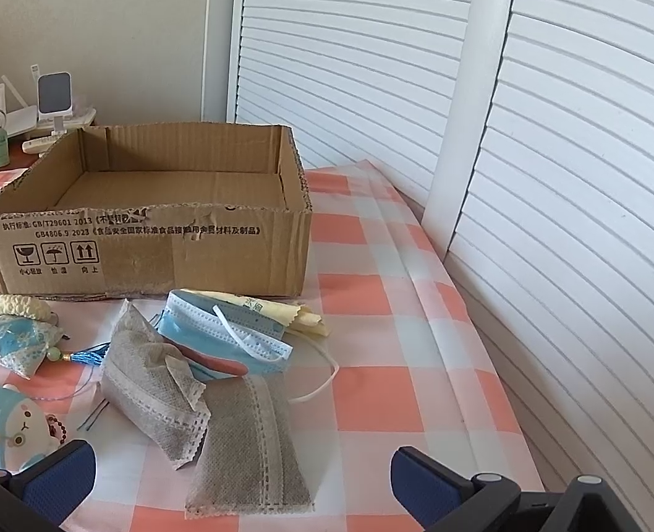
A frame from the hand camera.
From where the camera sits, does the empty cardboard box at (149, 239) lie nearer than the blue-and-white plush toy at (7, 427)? Nope.
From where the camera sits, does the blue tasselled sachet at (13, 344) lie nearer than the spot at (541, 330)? Yep.
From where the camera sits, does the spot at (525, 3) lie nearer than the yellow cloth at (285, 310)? Nope.
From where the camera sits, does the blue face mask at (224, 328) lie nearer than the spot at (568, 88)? Yep.
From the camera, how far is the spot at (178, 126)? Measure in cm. The depth is 50.5 centimetres.
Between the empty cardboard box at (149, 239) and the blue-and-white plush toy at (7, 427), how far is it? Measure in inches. approx 6.6 inches
